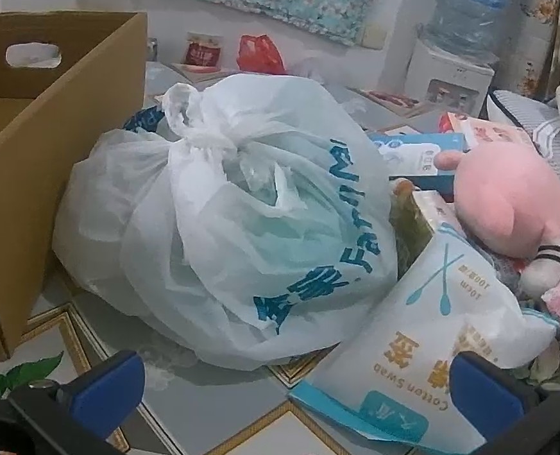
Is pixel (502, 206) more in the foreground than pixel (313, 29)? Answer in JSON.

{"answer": true}

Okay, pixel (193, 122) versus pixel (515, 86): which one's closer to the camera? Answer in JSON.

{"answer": "pixel (193, 122)"}

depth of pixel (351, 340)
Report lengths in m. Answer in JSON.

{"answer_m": 0.281}

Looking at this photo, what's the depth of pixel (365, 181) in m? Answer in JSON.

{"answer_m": 0.335}

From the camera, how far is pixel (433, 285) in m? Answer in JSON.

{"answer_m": 0.263}

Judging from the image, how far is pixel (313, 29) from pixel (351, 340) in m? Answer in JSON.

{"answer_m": 1.768}

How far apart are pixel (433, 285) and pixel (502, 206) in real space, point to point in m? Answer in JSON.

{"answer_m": 0.071}

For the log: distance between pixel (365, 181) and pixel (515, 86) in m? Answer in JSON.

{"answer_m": 1.651}

